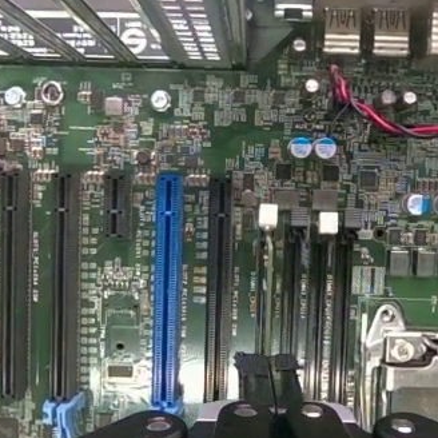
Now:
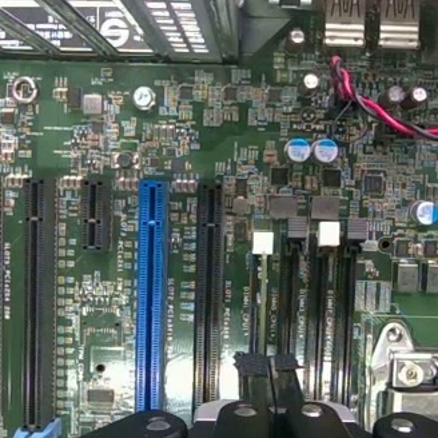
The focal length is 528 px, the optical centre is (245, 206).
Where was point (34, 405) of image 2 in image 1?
[60, 379]
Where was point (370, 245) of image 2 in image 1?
[365, 233]
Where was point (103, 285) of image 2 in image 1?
[123, 270]
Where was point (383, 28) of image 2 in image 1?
[377, 38]
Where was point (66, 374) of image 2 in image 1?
[89, 352]
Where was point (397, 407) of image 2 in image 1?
[389, 383]
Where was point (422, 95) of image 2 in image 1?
[412, 98]
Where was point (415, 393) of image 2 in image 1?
[406, 367]
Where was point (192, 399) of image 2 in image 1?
[204, 374]
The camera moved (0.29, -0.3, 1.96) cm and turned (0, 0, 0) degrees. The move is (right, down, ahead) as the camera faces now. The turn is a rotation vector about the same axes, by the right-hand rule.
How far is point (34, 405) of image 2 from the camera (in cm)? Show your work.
In image 1: (60, 379)
Lens distortion: small
Without the rotation = (60, 379) rotated by (0, 0, 0) degrees = (60, 379)
Disparity in x = 60 − 34 = 26 px
Pixels from centre = 60 − 245 = -185 px
Depth = (focal length × move right − pixels from centre × move ahead) / disparity = (528 × 0.29 − (-185) × 1.96) / 26 = (153.12 − (-362.6)) / 26 = 515.72 / 26 = 19.8 cm
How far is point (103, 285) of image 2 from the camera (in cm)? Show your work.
In image 1: (123, 270)
Lens distortion: small
Without the rotation = (123, 270) rotated by (0, 0, 0) degrees = (123, 270)
Disparity in x = 123 − 103 = 20 px
Pixels from centre = 123 − 245 = -122 px
Depth = (focal length × move right − pixels from centre × move ahead) / disparity = (528 × 0.29 − (-122) × 1.96) / 20 = (153.12 − (-239.12)) / 20 = 392.24 / 20 = 19.6 cm
